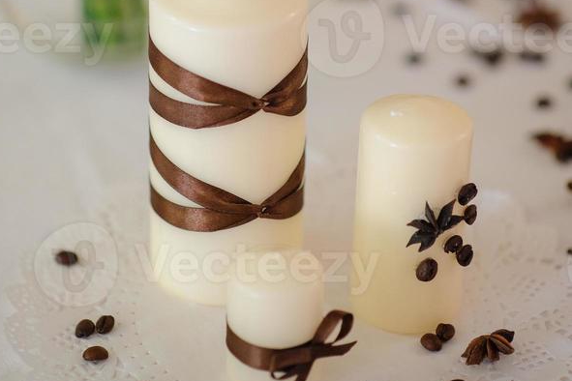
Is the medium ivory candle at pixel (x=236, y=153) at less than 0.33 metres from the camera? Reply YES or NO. NO
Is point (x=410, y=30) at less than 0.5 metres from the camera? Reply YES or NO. NO
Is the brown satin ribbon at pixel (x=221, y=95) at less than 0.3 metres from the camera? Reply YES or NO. NO
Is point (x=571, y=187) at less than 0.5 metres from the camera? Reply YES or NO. NO
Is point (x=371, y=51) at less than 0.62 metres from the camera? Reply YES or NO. NO
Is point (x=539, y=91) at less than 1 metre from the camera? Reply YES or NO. YES
